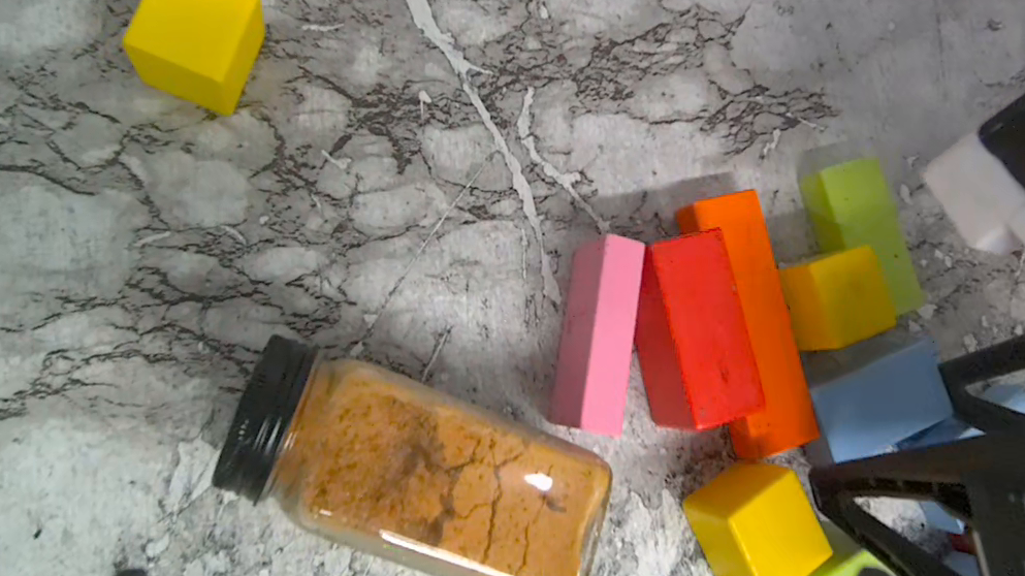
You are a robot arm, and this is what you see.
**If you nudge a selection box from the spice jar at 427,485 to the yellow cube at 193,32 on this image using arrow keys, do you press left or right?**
left

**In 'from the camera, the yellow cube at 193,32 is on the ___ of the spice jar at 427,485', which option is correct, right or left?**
left

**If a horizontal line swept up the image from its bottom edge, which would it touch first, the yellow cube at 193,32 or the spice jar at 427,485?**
the spice jar

